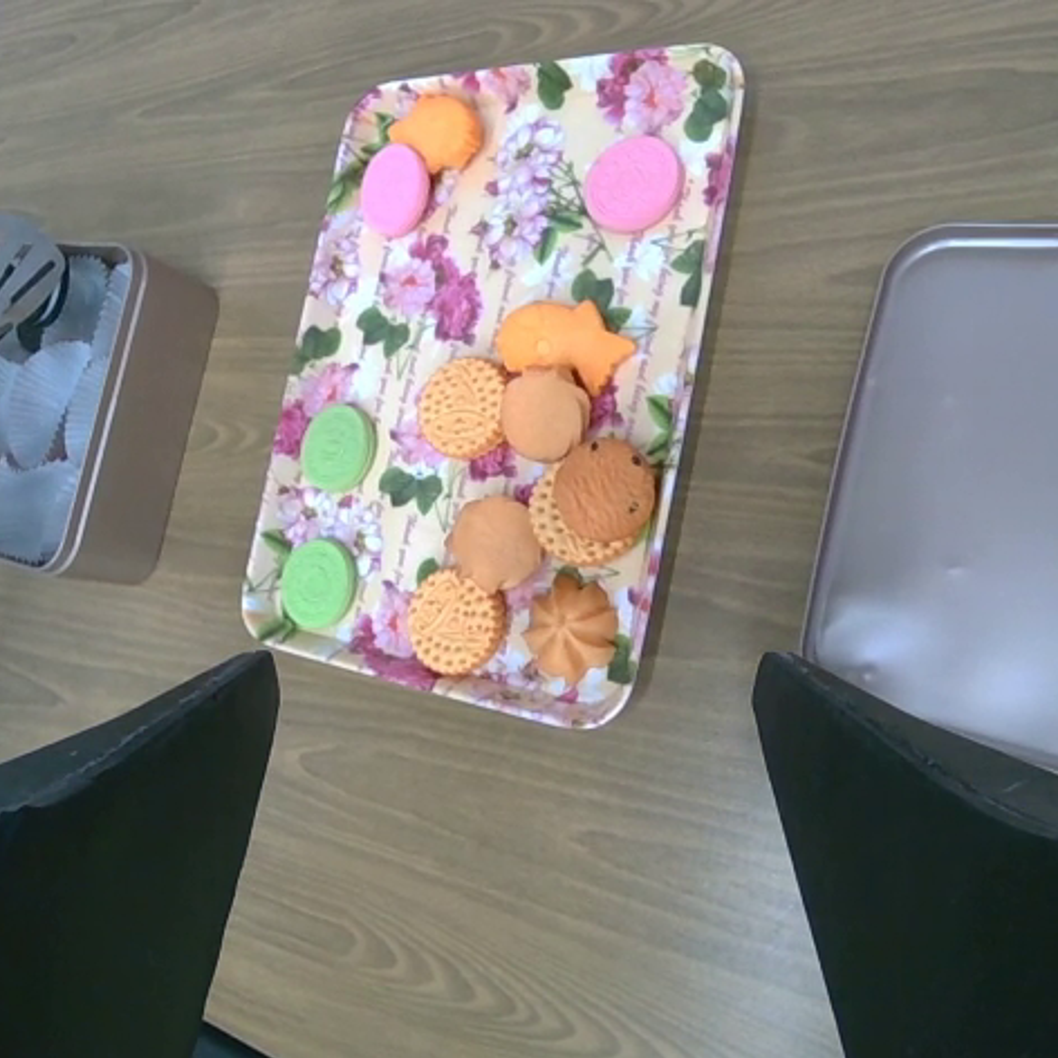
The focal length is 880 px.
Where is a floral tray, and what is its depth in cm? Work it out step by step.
Location: (509, 236)
Edge pixels: (427, 689), (560, 61)
Apparent span = √((560 − 427)² + (689 − 61)²) = 642 px
Real span ≈ 29.8 cm
Distance = focal length × real span ÷ apparent span = 880 × 29.8 ÷ 642 = 40.8 cm
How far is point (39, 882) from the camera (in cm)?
8.0
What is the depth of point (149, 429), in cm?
47.9
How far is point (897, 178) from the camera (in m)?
0.34
